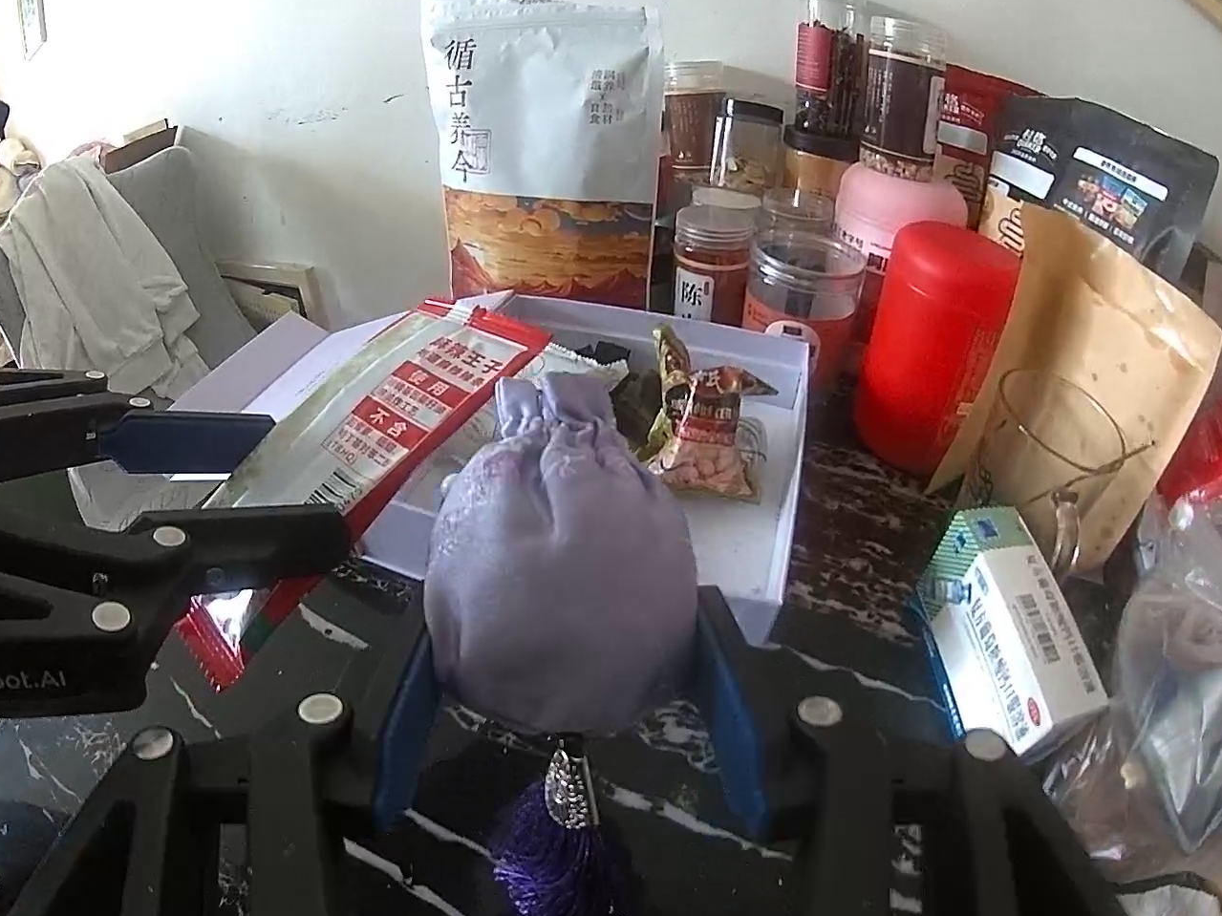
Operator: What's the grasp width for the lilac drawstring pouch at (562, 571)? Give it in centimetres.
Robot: 4.9cm
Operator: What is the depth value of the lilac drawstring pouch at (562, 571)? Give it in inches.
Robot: 3.8in
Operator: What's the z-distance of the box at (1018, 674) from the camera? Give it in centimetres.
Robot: 17.6cm
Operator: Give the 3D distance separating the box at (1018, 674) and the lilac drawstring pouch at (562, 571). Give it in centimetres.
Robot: 21.9cm
